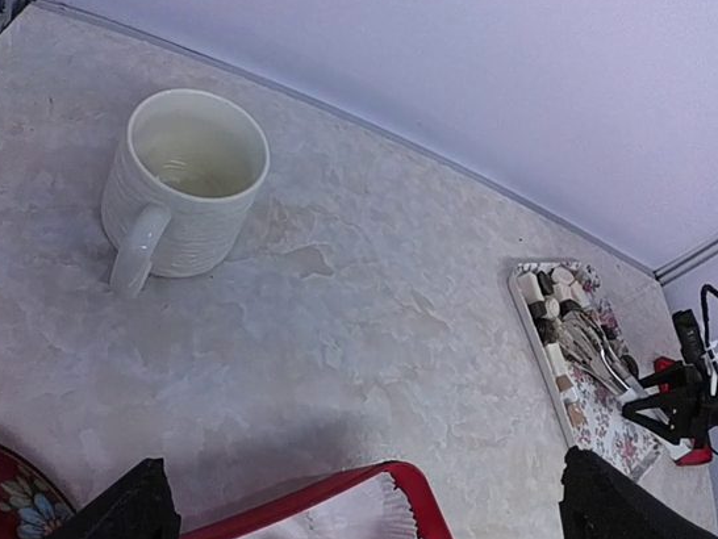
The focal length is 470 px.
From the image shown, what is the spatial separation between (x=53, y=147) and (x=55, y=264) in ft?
0.325

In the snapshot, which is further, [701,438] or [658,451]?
[658,451]

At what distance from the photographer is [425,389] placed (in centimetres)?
36.7

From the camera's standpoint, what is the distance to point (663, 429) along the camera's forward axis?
1.358 feet

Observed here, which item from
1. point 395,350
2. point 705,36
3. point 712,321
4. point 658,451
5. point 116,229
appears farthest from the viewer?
point 712,321

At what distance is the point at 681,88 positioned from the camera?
468mm

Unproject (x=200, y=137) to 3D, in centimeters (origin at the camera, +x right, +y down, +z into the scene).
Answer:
(-10.8, -9.0, 29.6)

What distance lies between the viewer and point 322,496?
8.98 inches

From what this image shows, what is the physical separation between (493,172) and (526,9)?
9.42 inches

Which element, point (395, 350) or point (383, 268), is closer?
point (395, 350)

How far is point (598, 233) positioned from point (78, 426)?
2.543 feet

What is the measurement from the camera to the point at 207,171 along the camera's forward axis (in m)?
0.312

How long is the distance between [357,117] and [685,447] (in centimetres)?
66.9

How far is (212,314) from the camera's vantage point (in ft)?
0.987

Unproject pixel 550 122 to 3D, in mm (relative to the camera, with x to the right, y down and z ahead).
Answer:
(239, -182, 527)

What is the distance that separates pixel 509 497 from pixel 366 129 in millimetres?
399

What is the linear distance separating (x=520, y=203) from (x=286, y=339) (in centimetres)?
42.7

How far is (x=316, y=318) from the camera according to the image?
1.130 ft

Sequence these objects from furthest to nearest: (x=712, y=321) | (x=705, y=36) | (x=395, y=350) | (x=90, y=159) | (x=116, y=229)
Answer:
(x=712, y=321)
(x=705, y=36)
(x=395, y=350)
(x=90, y=159)
(x=116, y=229)

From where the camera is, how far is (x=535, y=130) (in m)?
0.539

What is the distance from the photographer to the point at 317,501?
0.224 meters

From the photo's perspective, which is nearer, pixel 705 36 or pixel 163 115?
pixel 163 115

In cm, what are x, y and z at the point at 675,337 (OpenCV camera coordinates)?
(60.6, 13.4, 74.3)
